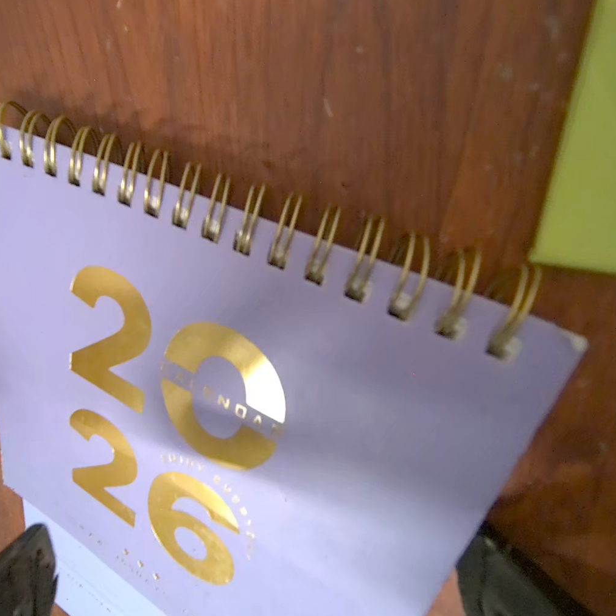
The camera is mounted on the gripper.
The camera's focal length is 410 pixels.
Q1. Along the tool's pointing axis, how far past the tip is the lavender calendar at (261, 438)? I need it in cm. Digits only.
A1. 1.7

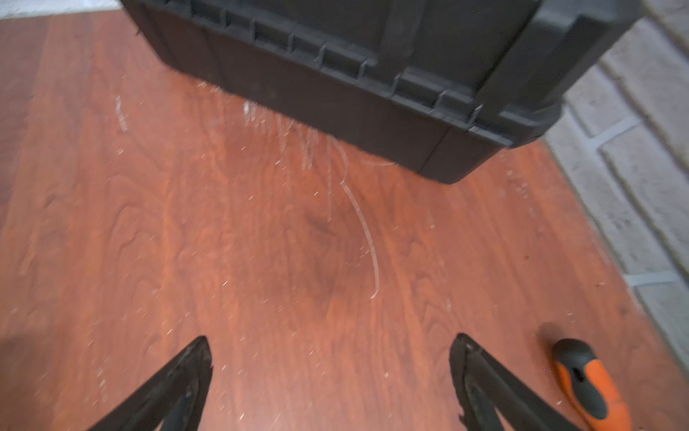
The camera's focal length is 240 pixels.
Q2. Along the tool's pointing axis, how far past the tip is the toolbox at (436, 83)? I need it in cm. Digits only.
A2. 12.4

